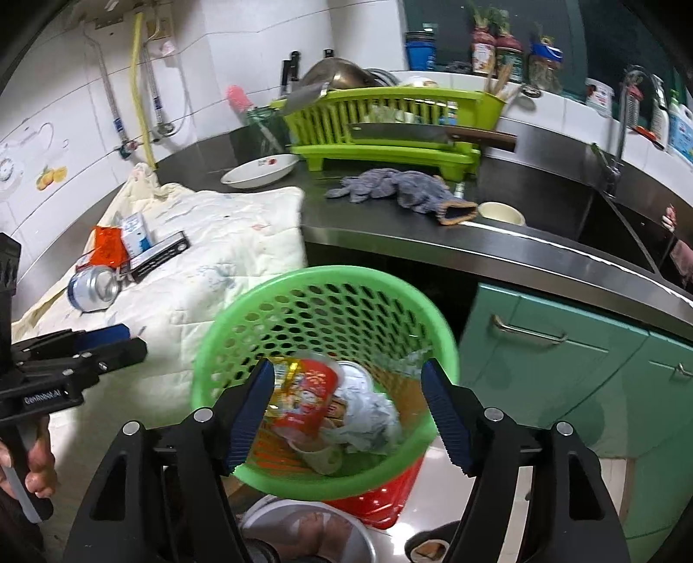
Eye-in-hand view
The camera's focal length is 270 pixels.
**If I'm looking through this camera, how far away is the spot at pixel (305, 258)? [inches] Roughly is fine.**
15

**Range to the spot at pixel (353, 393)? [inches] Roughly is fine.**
15

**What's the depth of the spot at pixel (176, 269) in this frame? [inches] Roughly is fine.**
13

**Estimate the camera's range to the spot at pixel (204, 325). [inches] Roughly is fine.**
12

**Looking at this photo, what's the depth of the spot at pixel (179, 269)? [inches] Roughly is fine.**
13

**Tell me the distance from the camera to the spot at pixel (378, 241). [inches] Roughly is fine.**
13

